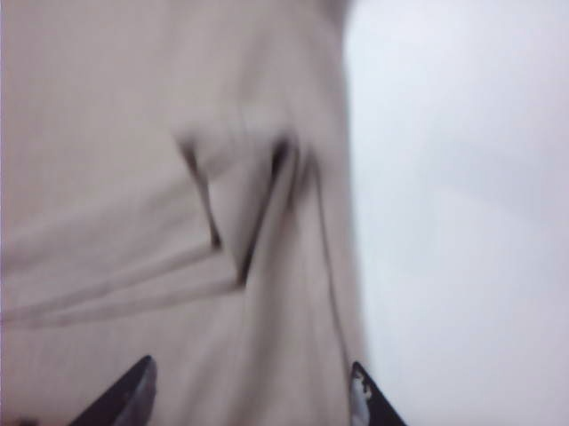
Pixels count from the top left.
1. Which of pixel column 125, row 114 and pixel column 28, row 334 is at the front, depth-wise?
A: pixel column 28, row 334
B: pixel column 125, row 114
B
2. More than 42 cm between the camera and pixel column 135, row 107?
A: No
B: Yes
A
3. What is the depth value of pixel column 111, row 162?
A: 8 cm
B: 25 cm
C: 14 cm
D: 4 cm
B
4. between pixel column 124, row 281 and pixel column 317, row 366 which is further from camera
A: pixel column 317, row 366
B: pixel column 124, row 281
B
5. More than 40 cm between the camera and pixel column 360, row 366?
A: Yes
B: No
B
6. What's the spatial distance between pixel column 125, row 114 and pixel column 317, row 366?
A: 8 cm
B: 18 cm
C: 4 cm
B
